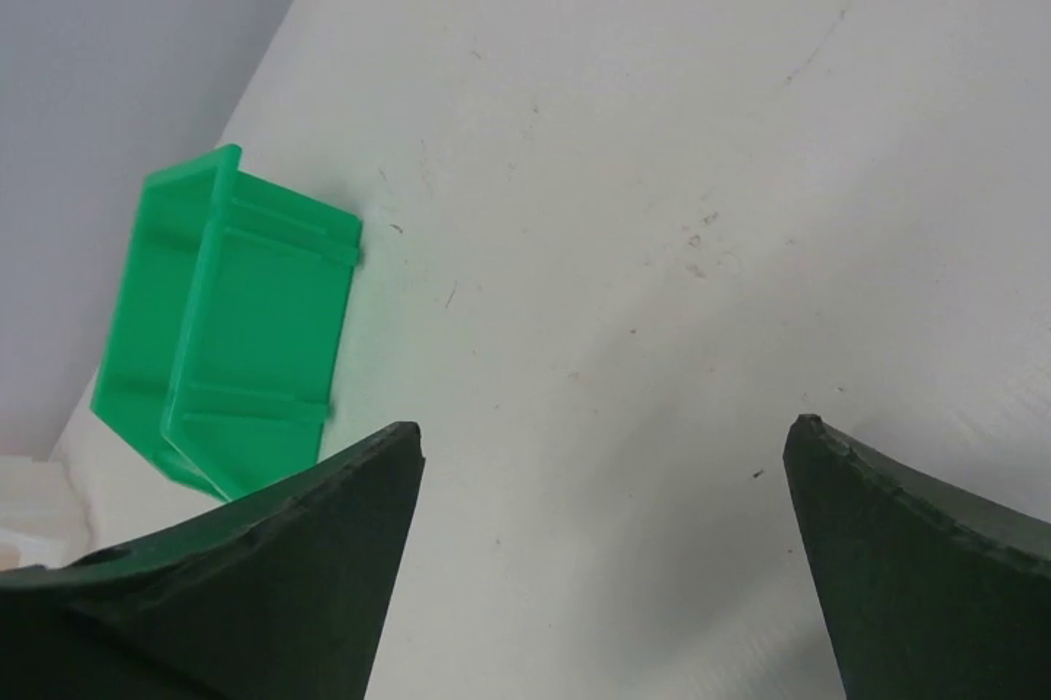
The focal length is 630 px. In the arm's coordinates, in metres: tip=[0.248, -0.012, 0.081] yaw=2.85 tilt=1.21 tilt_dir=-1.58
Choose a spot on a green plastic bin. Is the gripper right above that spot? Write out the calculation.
Green plastic bin: at (213, 385)
Spot straight below the gripper: (736, 451)
Offset right in the picture ≈ -0.238 m
Offset up in the picture ≈ 0.039 m
Picture right, in the arm's axes = (cos(yaw), sin(yaw)) = (cos(2.85), sin(2.85)) = (-0.958, 0.287)
Picture up, in the arm's axes = (-sin(yaw), cos(yaw)) = (-0.287, -0.958)
Move = offset right · picture right + offset up · picture up = -0.238 · (-0.958, 0.287) + 0.039 · (-0.287, -0.958) = (0.217, -0.106) m
New position = tip + move = (0.248, -0.012) + (0.217, -0.106) = (0.465, -0.118) m
Distance to move = √(0.217² + (-0.106)²) = 0.242 m
Lined up (within 0.02 m)? 0.242 ≥ 0.02, so no
